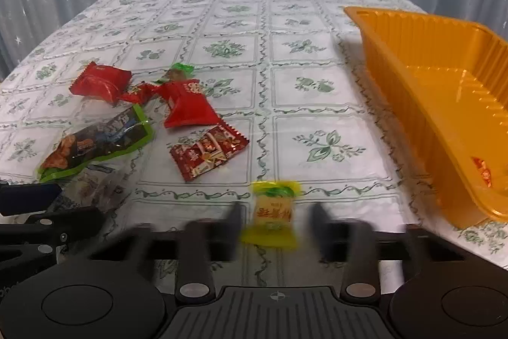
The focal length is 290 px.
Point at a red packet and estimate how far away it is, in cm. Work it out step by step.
Position in the image: (217, 145)
Edges: (177, 165), (240, 133)
Span in the image = √((240 − 177)² + (165 − 133)²) = 71 px
Physical span ≈ 5.2 cm
Depth = focal length × physical span / span in the image = 290 × 5.2 / 71 = 21.2 cm
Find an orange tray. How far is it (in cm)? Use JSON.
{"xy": [464, 95], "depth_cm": 27.4}
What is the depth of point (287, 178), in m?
0.192
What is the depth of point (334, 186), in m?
0.187
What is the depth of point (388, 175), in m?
0.193
